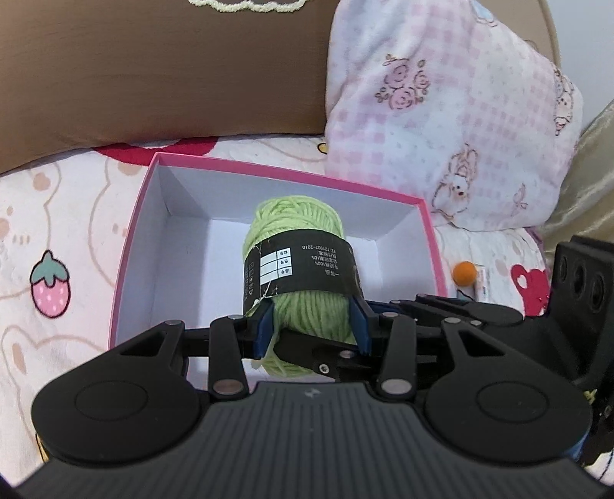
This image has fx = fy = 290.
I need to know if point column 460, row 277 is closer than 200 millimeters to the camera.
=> no
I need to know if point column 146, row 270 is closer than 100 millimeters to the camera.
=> no
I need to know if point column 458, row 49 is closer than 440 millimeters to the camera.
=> yes
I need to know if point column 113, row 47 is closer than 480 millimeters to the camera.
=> yes
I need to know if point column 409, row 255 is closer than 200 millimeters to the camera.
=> no
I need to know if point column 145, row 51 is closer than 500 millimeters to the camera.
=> yes
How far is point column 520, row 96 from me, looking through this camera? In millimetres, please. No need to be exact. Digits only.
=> 332
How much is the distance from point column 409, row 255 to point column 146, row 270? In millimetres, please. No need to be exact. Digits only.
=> 271
